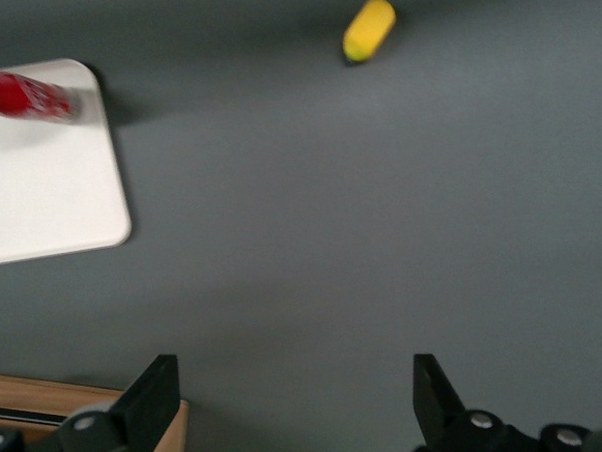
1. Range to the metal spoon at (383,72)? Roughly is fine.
I can't tell, because I don't see any metal spoon.
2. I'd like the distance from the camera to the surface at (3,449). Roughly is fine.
92 mm.
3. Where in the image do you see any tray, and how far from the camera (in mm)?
(43,193), 599 mm
